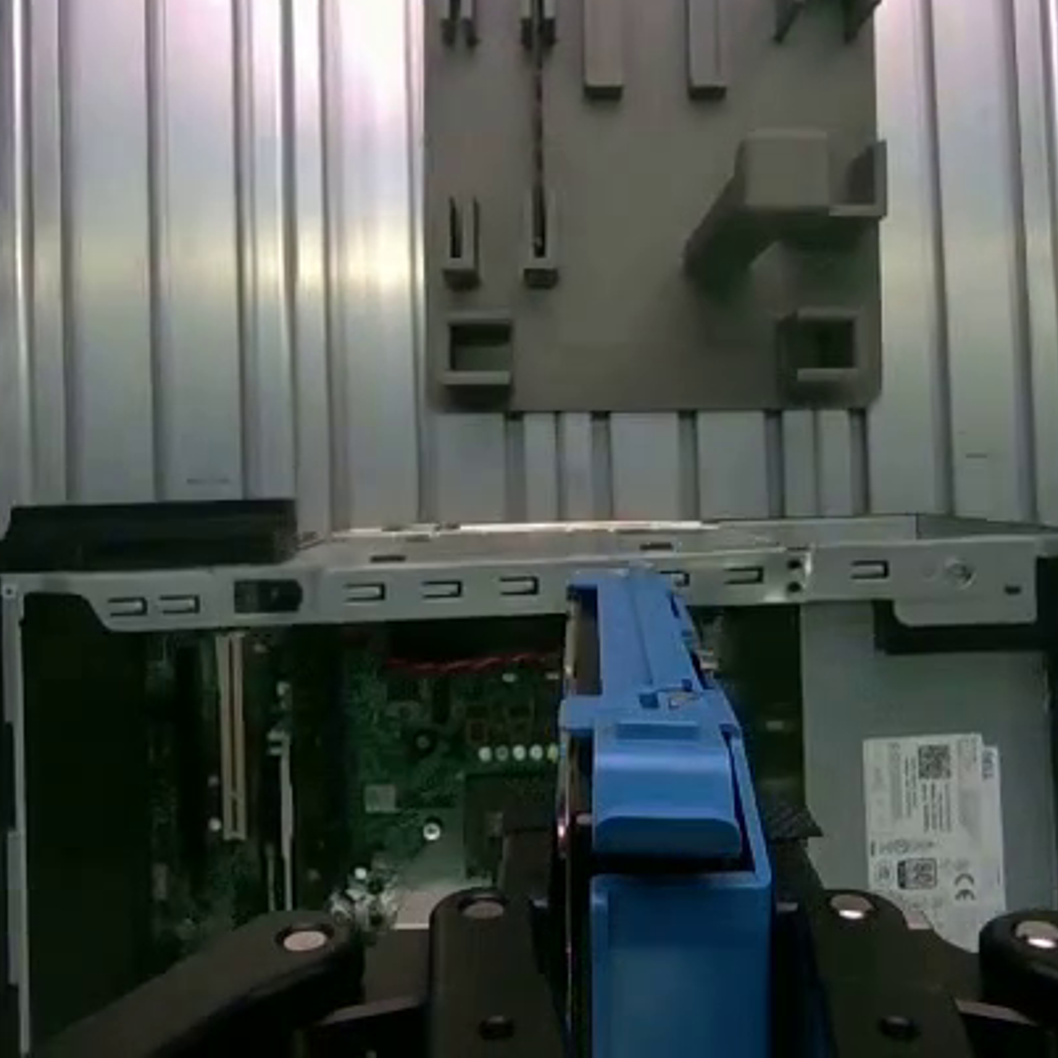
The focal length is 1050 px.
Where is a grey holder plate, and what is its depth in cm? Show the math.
Pixel: (654, 182)
Endpoints: (427, 169), (882, 169)
Size in the image = 882 - 427 = 455 px
Physical size: about 20.2 cm
Depth = focal length * physical size / size in the image = 1050 * 20.2 / 455 = 46.6 cm
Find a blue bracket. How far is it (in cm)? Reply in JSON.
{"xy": [682, 880], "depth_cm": 12.2}
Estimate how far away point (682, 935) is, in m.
0.121
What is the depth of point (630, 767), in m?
0.131
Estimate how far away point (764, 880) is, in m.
0.122
